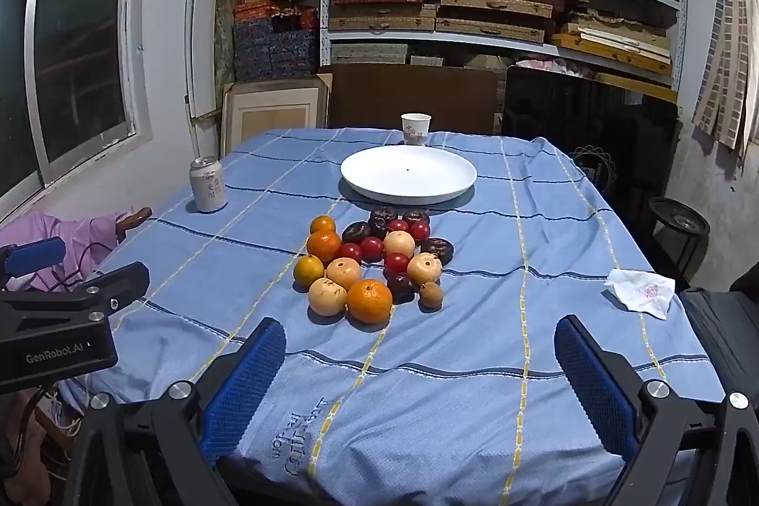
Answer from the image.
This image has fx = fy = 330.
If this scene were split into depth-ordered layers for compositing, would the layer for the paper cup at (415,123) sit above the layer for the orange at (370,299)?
no
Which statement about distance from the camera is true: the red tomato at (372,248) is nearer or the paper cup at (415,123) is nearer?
the red tomato is nearer
